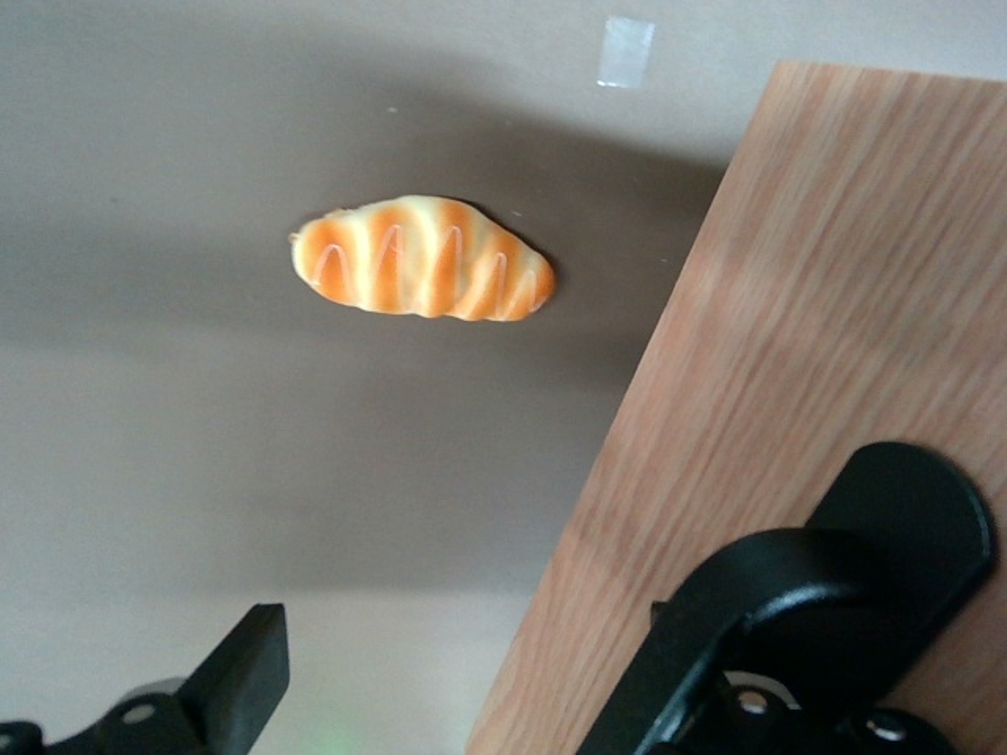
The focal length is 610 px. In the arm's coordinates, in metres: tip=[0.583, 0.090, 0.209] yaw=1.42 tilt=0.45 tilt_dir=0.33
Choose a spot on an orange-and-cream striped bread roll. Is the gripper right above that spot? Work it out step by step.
Orange-and-cream striped bread roll: at (420, 260)
Going straight down, the gripper lands at: (403, 309)
Offset right in the image ≈ 0.011 m
Offset up in the image ≈ 0.026 m
Image right, in the arm's axes = (cos(yaw), sin(yaw)) = (cos(1.42), sin(1.42)) = (0.150, 0.989)
Image up, in the arm's axes = (-sin(yaw), cos(yaw)) = (-0.989, 0.150)
Move = offset right × image right + offset up × image up = 0.011 × (0.150, 0.989) + 0.026 × (-0.989, 0.150) = (-0.024, 0.015) m
New position = tip + move = (0.583, 0.090) + (-0.024, 0.015) = (0.559, 0.105) m
Distance to move = √((-0.024)² + 0.015²) = 0.028 m
Lined up (within 0.02 m)? 0.028 ≥ 0.02, so no
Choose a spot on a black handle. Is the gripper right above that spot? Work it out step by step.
Black handle: at (883, 534)
Going straight down, the gripper lands at: (403, 309)
Offset right in the image ≈ 0.069 m
Offset up in the image ≈ 0.052 m (measured parallel to the ground, though from here the point appears below the landing spot)
Image right, in the arm's axes = (cos(yaw), sin(yaw)) = (cos(1.42), sin(1.42)) = (0.150, 0.989)
Image up, in the arm's axes = (-sin(yaw), cos(yaw)) = (-0.989, 0.150)
Move = offset right × image right + offset up × image up = 0.069 × (0.150, 0.989) + 0.052 × (-0.989, 0.150) = (-0.041, 0.076) m
New position = tip + move = (0.583, 0.090) + (-0.041, 0.076) = (0.542, 0.166) m
Distance to move = √((-0.041)² + 0.076²) = 0.086 m
Lined up (within 0.02 m)? 0.086 ≥ 0.02, so no
